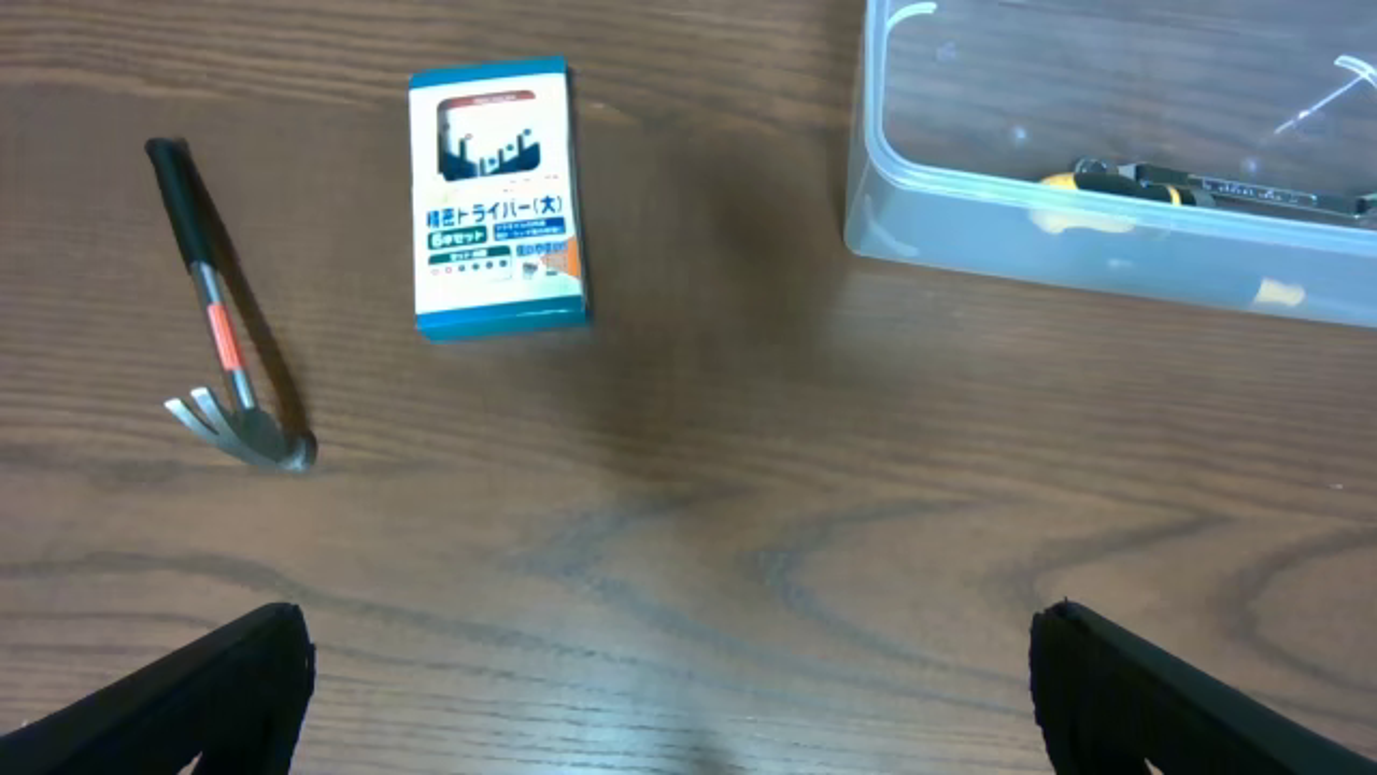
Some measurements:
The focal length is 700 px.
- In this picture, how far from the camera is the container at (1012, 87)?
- ~36.4 centimeters.
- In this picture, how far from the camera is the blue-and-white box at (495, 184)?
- ~32.6 centimeters.
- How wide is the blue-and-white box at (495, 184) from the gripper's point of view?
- ~7.7 centimeters.
